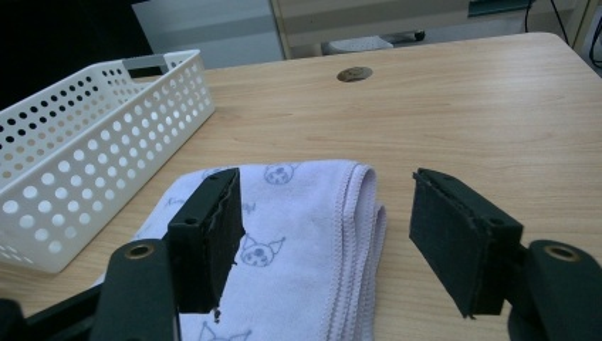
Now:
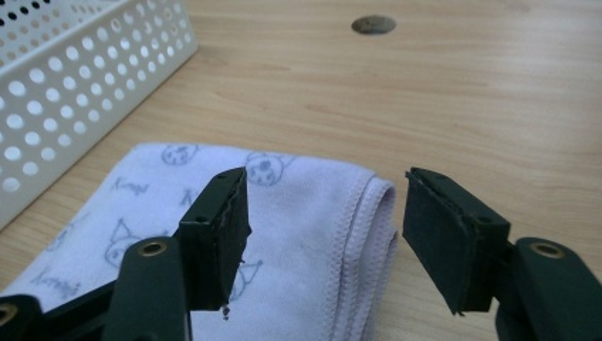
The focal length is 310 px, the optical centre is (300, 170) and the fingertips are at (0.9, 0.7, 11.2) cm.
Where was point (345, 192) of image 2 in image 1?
[339, 177]
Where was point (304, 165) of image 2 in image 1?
[308, 165]
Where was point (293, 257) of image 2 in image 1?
[308, 229]
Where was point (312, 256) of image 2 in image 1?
[321, 225]
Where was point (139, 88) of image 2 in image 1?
[173, 142]
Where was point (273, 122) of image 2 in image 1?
[282, 153]
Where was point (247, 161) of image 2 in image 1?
[266, 170]
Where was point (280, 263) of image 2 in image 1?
[299, 235]
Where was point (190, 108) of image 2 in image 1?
[214, 152]
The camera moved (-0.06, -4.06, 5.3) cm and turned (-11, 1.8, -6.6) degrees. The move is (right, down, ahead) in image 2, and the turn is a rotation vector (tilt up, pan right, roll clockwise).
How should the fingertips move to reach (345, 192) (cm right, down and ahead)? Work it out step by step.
Same point in image 1: (339, 177)
Lens distortion: small
Corrected for the turn = (339, 177) rotated by (11, -1.8, 6.6) degrees = (332, 121)
Disparity in y = 121 - 192 = -71 px
Pixels from centre = 121 - 170 = -49 px
Depth = (focal length · move down - pixels from centre · move ahead) / disparity = (310 · (-4.06) - (-49) · 5.3) / (-71) = (-1258.6 - (-259.7)) / (-71) = -998.9 / (-71) = 14.1 cm
Right of the camera = (x - centre x) · depth / focal length = (345 - 300) · 14.1 / 310 = 2.0 cm
Down from the camera = (y - centre y) · depth / focal length = (192 - 170) · 14.1 / 310 = 1.0 cm
Offset = (right, down, depth) - fingertips = (2.0, 1.0, 14.1) - (0.9, 0.7, 11.2) = (1.1, 0.3, 2.9) cm
Would closing now pinch that exact spot? no
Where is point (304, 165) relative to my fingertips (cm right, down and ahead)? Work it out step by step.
Same point in image 1: (308, 165)
Lens distortion: small
Corrected for the turn = (308, 165) rotated by (11, -1.8, 6.6) degrees = (302, 105)
Disparity in y = 105 - 165 = -60 px
Pixels from centre = 105 - 170 = -65 px
Depth = (focal length · move down - pixels from centre · move ahead) / disparity = (310 · (-4.06) - (-65) · 5.3) / (-60) = (-1258.6 - (-344.5)) / (-60) = -914.1 / (-60) = 15.2 cm
Right of the camera = (x - centre x) · depth / focal length = (304 - 300) · 15.2 / 310 = 0.2 cm
Down from the camera = (y - centre y) · depth / focal length = (165 - 170) · 15.2 / 310 = -0.2 cm
Offset = (right, down, depth) - fingertips = (0.2, -0.2, 15.2) - (0.9, 0.7, 11.2) = (-0.7, -0.9, 4.0) cm
Would closing now pinch that exact spot? no
